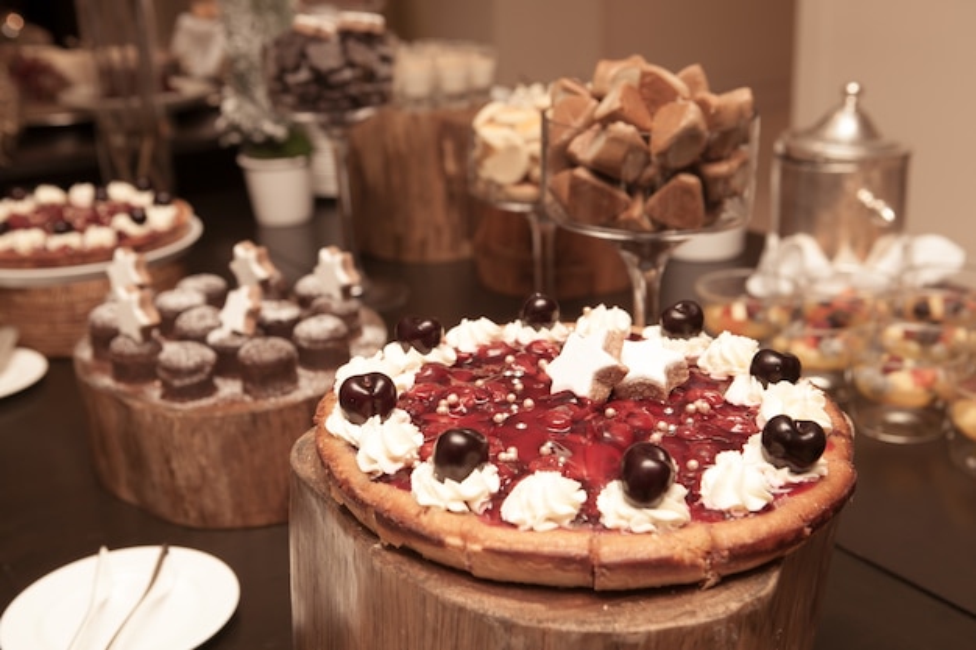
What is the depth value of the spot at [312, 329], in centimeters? About 139.9 centimeters
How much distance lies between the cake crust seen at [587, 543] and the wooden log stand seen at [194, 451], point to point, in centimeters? About 45.3 centimeters
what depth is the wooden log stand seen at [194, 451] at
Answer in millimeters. About 1346 millimeters
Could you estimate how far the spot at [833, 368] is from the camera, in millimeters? About 1476 millimeters
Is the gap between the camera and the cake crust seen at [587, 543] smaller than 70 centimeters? No
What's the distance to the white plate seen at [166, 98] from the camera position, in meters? About 2.475 meters
